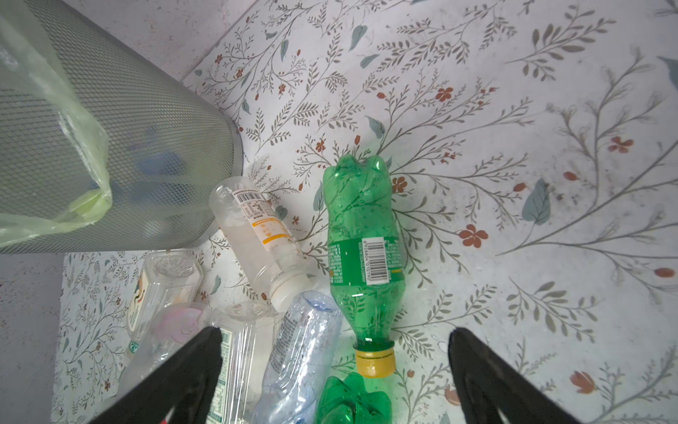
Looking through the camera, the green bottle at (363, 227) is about 18.0 centimeters away.
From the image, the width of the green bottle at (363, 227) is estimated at 5.8 centimeters.
